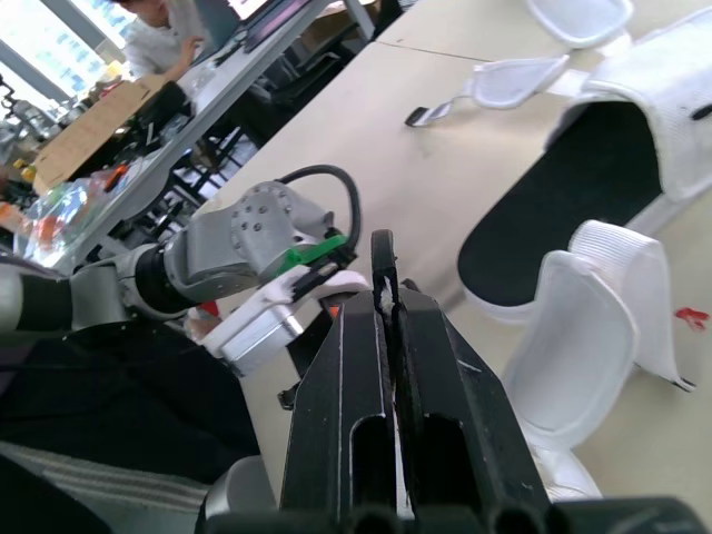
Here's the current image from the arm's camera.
- distance from camera to point x=335, y=327?
A) 1.1 in
B) 1.8 in
C) 3.1 in
D) 0.6 in
- C)
- distance from camera to point x=288, y=276?
A) 3.9 in
B) 5.9 in
C) 9.1 in
- C)
- distance from camera to point x=300, y=19?
A) 43.8 in
B) 13.5 in
C) 78.7 in
D) 24.3 in
- A)
- distance from camera to point x=269, y=441?
A) 8.3 in
B) 13.9 in
C) 4.9 in
- B)
